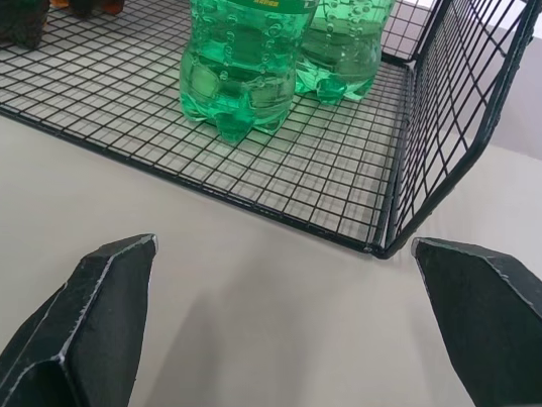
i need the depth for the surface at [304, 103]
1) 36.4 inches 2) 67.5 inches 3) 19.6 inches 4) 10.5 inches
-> 4) 10.5 inches
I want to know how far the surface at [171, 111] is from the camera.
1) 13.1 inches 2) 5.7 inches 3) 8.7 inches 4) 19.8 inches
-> 3) 8.7 inches
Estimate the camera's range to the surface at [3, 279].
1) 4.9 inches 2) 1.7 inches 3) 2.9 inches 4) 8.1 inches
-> 1) 4.9 inches
